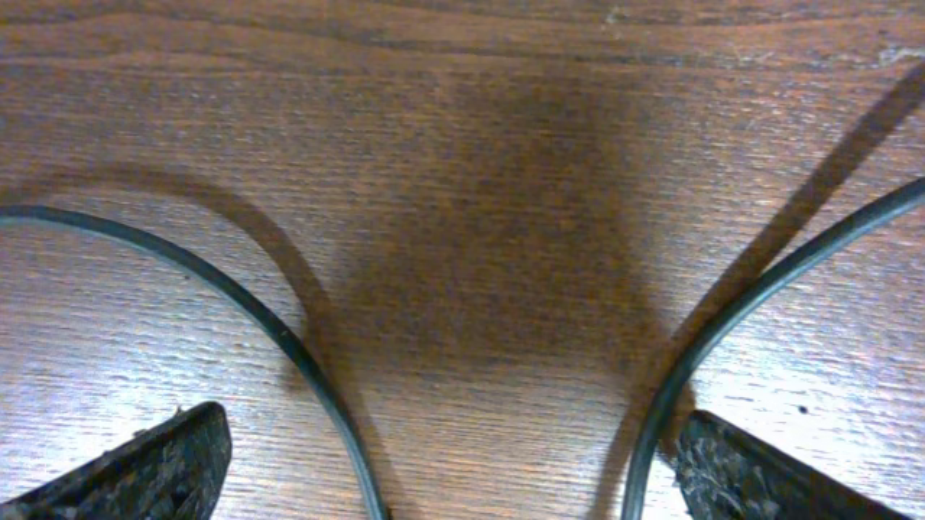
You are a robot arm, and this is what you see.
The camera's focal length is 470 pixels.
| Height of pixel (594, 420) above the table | 0 in |
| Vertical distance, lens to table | 4 in |
